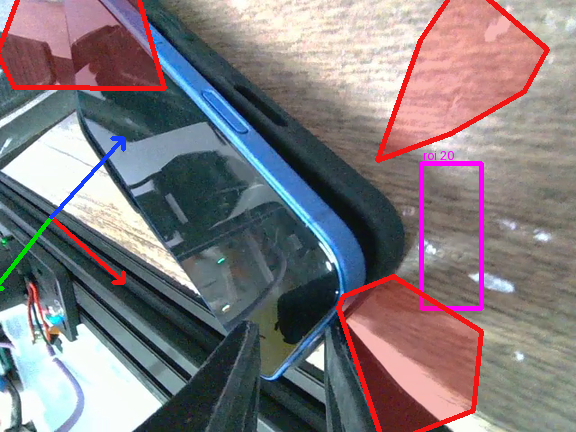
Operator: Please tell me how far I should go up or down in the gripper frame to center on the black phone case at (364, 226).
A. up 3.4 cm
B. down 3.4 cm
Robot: A
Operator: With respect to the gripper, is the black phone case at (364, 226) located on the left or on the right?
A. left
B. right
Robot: B
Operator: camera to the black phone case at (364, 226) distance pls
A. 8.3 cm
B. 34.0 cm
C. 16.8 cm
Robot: A
